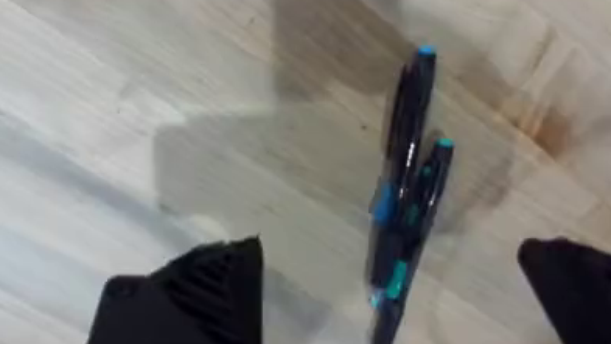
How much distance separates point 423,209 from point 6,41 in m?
0.219

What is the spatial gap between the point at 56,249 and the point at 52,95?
82 millimetres

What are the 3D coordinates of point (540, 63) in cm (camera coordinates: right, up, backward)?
(11.6, 5.4, -29.6)

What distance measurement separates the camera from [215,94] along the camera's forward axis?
0.277m

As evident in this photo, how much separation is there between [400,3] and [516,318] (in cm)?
19.9

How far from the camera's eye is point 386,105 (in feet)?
0.957

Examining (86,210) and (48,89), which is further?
(86,210)

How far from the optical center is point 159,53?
26.7cm

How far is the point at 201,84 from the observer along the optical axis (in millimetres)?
274

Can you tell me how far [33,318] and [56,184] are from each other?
0.082 meters

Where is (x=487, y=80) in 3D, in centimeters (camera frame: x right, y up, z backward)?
(9.0, 4.5, -29.5)

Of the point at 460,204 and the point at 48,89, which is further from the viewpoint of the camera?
the point at 460,204

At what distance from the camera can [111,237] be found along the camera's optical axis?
293 millimetres

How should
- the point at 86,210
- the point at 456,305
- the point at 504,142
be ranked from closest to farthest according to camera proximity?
the point at 86,210 → the point at 504,142 → the point at 456,305

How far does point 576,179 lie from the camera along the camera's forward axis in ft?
1.053

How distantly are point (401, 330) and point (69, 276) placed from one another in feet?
0.638

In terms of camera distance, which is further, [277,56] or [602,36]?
[602,36]

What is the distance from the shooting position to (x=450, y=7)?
28.1 centimetres

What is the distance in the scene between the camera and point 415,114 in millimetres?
285

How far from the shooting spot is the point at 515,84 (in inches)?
11.74

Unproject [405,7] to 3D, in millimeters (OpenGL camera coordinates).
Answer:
(46, 77, -277)

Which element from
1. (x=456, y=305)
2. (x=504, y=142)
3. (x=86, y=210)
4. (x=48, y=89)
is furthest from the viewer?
(x=456, y=305)

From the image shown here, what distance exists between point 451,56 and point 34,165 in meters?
0.213
